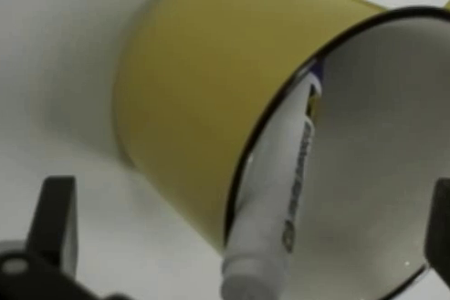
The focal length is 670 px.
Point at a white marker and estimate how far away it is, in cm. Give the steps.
Location: (274, 184)
Edges: (239, 184), (302, 197)
Span in the image = √((302 - 239)² + (197 - 184)²) = 64 px
Real span ≈ 1.5 cm
Distance = focal length · real span / span in the image = 670 · 1.5 / 64 = 15.7 cm
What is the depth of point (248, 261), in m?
0.14
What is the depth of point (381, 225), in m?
0.21
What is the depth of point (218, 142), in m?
0.17
